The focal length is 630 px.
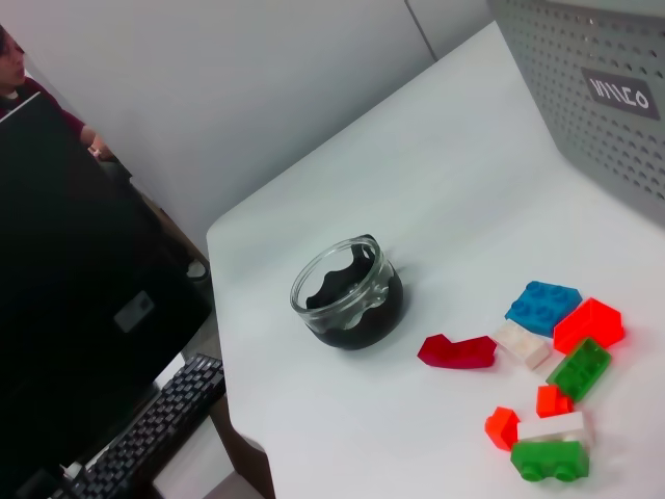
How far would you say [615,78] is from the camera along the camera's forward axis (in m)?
0.307

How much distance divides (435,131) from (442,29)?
0.239m

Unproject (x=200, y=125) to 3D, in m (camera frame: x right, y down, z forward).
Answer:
(-0.172, -0.158, 0.783)

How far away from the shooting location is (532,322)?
36.9 centimetres

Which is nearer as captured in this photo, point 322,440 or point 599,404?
point 599,404

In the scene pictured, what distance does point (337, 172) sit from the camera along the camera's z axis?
2.334 ft

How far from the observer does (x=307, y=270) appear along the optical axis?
0.480m

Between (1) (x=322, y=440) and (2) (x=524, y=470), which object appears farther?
(1) (x=322, y=440)

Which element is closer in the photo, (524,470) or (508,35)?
(524,470)

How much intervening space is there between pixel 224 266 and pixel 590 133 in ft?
1.387

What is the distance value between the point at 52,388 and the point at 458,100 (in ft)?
1.847

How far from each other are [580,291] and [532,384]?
0.226ft

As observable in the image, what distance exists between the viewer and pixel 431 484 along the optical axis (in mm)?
336

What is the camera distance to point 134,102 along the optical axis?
0.748 m

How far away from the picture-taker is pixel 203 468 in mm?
792

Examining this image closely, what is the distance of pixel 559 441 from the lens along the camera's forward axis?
0.304 m

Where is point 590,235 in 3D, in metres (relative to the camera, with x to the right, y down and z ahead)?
(0.162, -0.011, 0.408)

